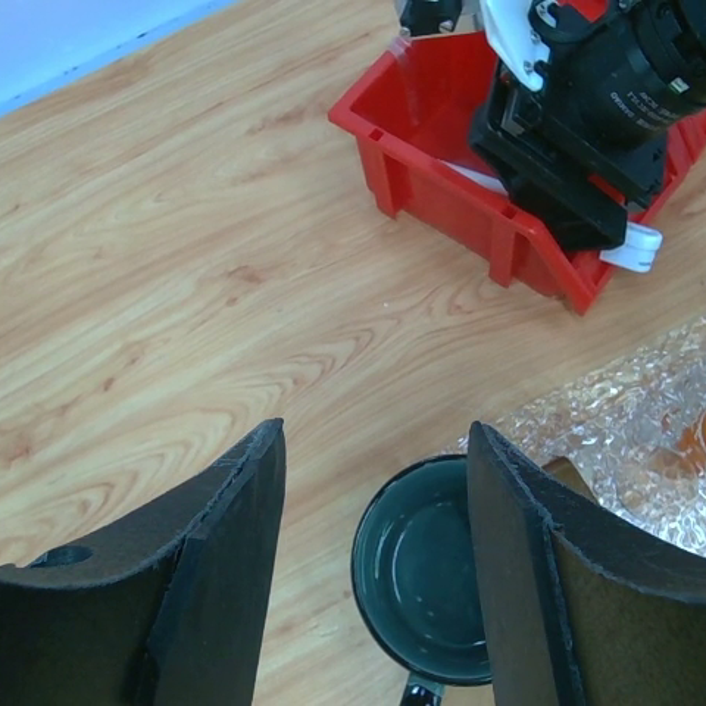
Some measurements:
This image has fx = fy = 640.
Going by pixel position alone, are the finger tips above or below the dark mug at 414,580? above
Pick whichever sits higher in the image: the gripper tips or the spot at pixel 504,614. the gripper tips
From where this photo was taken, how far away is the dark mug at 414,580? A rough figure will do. 333 mm
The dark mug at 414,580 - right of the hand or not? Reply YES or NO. YES
